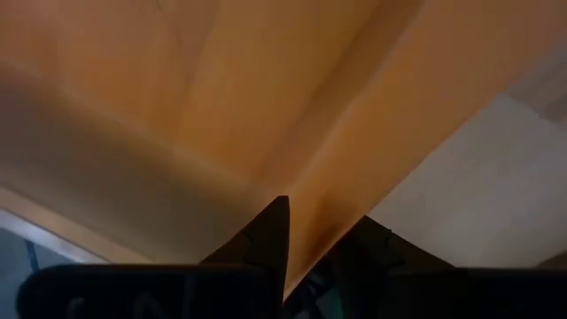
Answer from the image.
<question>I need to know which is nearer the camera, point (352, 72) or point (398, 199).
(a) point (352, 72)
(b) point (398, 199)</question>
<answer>(a)</answer>
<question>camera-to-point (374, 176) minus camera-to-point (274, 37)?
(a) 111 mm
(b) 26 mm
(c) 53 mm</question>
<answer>(b)</answer>
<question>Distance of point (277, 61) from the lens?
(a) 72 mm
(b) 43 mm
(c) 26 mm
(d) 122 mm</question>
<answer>(d)</answer>
